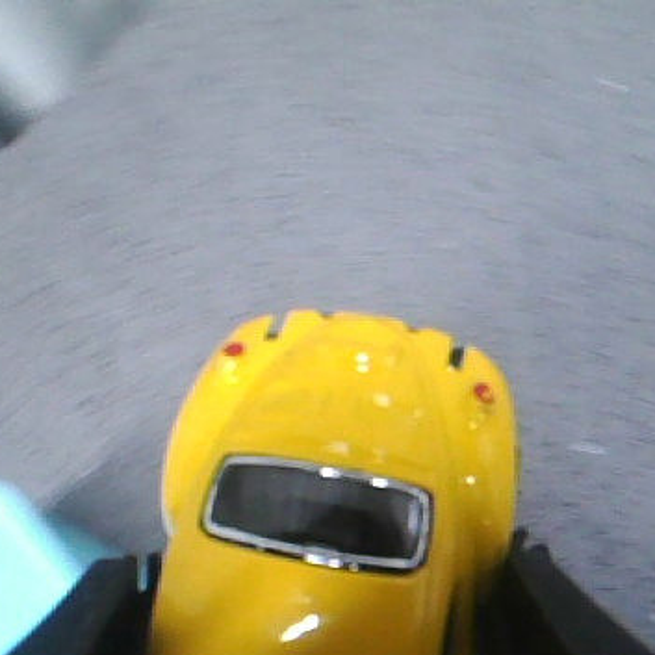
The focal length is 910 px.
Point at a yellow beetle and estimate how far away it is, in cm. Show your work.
Position in the image: (344, 455)
Endpoints: (158, 592), (471, 623)
Span in pixels = sqrt((471 - 158)**2 + (623 - 592)**2) = 315 px
Real span ~ 3.8 cm
Depth = focal length * real span / span in pixels = 910 * 3.8 / 315 = 11.0 cm
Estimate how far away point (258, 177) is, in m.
0.40
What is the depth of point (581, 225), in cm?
34.8
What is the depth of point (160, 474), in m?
0.37
